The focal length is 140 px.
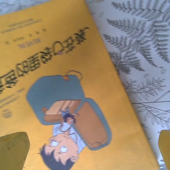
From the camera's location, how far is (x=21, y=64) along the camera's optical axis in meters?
0.16

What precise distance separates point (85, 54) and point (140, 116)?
3.45 inches

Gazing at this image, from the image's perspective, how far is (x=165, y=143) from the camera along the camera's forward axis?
0.275ft

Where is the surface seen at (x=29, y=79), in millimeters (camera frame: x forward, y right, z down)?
(157, -61, -6)

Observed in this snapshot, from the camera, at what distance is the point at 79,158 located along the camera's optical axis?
0.15 meters

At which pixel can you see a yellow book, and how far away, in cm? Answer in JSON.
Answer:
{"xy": [49, 64], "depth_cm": 15.7}

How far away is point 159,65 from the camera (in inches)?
5.36

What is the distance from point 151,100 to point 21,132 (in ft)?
0.39

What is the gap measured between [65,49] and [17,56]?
0.176 ft

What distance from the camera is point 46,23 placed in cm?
16.0

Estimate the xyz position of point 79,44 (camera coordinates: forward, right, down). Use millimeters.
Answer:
(153, -6, -44)

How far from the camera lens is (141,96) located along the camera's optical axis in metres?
0.14

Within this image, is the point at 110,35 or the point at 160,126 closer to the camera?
the point at 160,126

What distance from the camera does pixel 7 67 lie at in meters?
0.15

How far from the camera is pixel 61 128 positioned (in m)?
0.15

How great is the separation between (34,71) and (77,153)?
0.10 meters

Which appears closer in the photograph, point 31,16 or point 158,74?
point 158,74
